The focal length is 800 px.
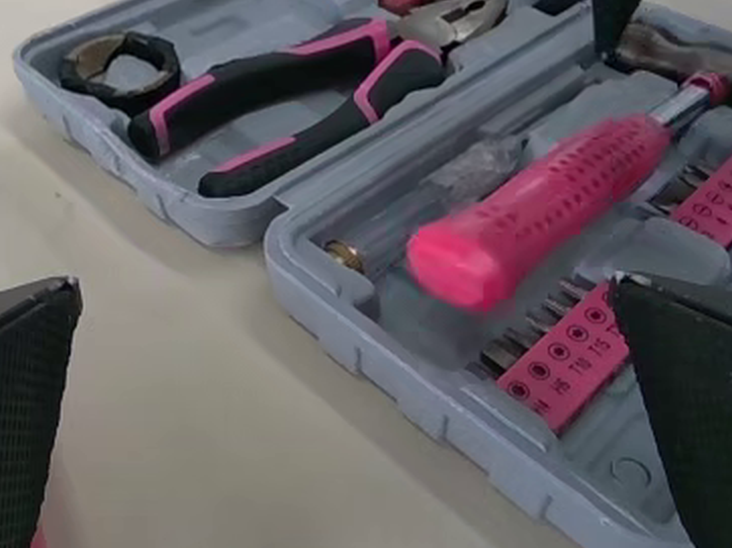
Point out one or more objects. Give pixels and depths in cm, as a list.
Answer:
- open tool case (451,405): 17.1 cm

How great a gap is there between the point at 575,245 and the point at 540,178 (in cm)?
2.6

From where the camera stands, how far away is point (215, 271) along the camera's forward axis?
0.22 metres

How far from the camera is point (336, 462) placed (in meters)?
0.18

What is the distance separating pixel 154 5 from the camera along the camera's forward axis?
291mm

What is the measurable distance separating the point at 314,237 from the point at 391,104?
0.07m

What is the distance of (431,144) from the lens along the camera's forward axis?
235 millimetres

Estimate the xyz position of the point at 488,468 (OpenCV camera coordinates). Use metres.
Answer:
(0.025, 0.041, 0.172)

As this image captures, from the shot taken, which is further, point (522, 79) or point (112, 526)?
point (522, 79)

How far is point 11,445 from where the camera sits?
0.08m

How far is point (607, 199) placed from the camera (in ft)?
0.68

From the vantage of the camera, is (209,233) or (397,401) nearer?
(397,401)

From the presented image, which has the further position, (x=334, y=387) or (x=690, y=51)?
(x=690, y=51)

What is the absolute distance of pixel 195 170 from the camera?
0.24 m

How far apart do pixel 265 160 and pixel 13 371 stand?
0.513 feet

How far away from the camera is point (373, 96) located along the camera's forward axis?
10.07 inches

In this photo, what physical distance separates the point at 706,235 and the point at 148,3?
210 mm

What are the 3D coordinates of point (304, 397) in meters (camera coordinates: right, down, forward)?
(-0.015, 0.029, 0.189)
